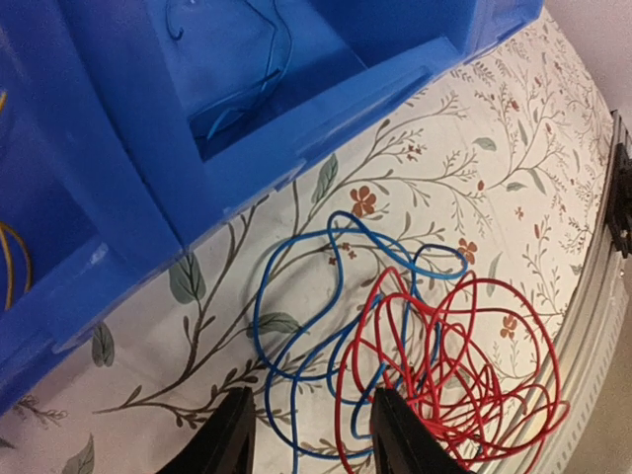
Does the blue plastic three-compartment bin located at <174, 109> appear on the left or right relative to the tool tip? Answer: Left
